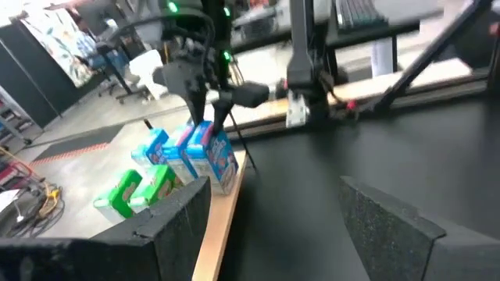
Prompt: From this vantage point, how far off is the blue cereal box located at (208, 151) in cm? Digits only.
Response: 42.3

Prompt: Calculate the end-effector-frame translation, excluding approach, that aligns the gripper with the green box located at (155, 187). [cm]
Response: left 15.1 and down 12.9

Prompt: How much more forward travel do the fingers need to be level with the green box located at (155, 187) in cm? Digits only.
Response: 22.3

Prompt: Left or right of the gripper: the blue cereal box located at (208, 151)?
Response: left

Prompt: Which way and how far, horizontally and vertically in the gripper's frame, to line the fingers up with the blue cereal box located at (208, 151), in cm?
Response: left 8.3 and down 10.1

